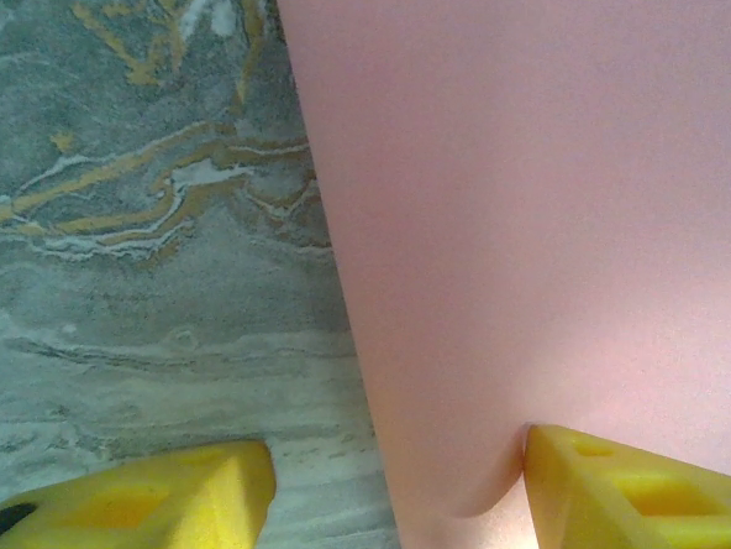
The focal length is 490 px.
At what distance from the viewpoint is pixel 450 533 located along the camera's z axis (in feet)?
0.344

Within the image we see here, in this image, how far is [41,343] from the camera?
0.251 ft

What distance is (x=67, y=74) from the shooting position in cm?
6.6

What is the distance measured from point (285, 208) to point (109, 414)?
46 millimetres

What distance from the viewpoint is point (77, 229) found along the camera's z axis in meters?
0.072

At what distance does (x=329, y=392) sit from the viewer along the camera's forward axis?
90 millimetres

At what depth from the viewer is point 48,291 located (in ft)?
0.244

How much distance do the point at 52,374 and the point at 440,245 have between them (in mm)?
66

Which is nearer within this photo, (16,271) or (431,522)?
(16,271)

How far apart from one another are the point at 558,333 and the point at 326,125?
0.058 meters

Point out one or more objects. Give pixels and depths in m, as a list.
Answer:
- bare marbled grey desk (127,282): 0.076 m

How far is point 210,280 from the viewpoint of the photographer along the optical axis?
3.10 inches

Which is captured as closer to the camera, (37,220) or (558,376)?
(37,220)

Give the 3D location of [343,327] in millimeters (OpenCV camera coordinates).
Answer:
(-4, 9, 86)

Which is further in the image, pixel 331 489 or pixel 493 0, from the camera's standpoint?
pixel 331 489

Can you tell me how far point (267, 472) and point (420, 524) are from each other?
3.6 cm

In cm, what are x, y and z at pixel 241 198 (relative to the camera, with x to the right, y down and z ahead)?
(-1.9, -1.2, 7.6)

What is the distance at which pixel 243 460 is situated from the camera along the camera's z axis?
0.084 meters
